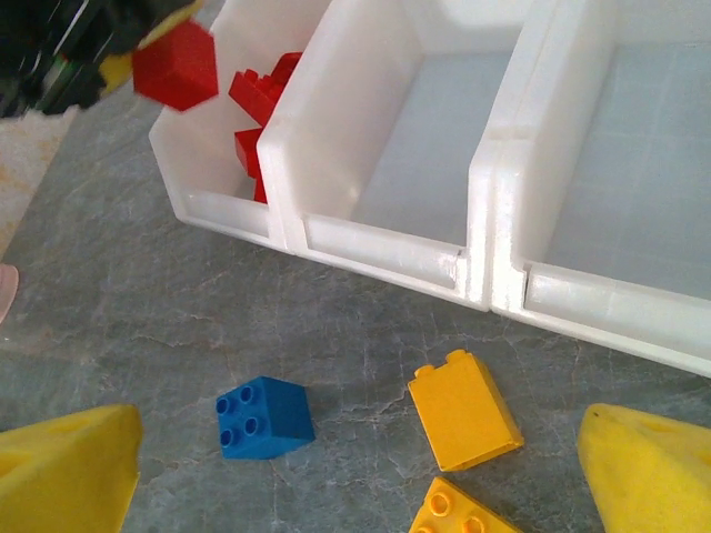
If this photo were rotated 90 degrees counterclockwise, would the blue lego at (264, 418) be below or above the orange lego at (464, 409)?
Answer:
below
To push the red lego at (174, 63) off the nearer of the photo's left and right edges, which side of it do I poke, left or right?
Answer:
right
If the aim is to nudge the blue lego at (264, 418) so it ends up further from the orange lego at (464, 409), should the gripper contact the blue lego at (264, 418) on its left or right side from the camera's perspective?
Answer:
right
